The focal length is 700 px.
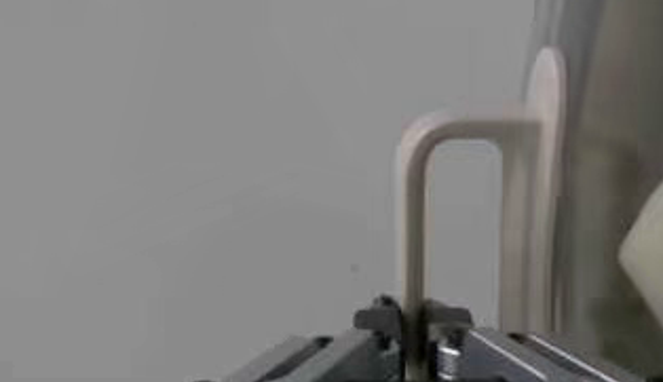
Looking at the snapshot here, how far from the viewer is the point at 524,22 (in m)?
0.495

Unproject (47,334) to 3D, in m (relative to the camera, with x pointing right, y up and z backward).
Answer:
(-0.216, -0.109, -0.550)

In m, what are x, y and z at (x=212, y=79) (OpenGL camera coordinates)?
(-0.087, 0.083, -0.517)

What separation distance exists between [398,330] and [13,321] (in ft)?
1.372

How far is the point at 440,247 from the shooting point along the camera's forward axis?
0.517m

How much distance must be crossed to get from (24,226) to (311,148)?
0.749 feet

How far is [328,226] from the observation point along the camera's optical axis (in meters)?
0.522

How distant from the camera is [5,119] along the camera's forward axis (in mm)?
537

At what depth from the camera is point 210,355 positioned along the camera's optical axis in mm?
539

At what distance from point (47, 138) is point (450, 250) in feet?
1.034

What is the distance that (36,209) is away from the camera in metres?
0.542

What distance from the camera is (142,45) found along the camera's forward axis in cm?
52.0

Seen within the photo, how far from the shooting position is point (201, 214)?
0.528 meters

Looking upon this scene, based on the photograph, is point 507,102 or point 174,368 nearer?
point 507,102

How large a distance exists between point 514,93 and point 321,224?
0.172 metres

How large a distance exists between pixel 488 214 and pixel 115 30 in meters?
0.310

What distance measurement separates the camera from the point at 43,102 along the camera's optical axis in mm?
533

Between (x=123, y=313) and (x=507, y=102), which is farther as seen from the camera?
(x=123, y=313)

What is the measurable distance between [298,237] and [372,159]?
0.080m

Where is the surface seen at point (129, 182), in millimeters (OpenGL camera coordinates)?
(-150, 7, -530)
